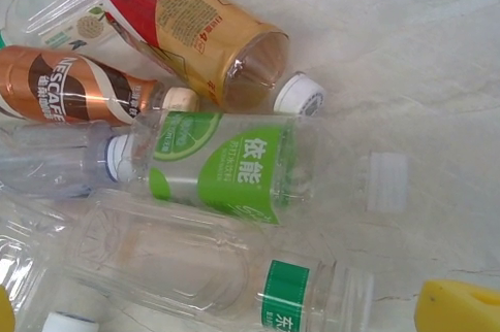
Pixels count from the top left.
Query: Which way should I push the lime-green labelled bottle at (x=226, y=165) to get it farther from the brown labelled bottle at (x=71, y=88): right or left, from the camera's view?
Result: right
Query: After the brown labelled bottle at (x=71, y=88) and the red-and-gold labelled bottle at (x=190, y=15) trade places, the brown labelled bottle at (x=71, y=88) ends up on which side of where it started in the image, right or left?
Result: right
